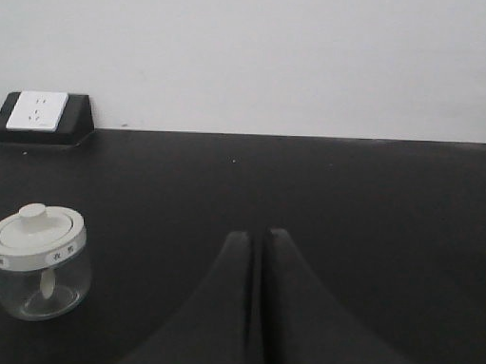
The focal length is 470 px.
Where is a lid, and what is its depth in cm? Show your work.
Location: (38, 237)
Edges: (36, 203), (36, 269)
Size in the image = 269 − 203 = 66 px
Physical size ≈ 5.8 cm
Depth = focal length × physical size / size in the image = 470 × 5.8 / 66 = 41.3 cm
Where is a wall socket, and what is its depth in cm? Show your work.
Location: (38, 110)
Edges: (12, 110), (61, 112)
Size in the image = √((61 − 12)² + (112 − 110)²) = 49 px
Physical size ≈ 8.8 cm
Depth = focal length × physical size / size in the image = 470 × 8.8 / 49 = 84.4 cm
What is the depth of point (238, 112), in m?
0.869
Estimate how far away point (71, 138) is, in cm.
80.5
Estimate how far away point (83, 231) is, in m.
0.428
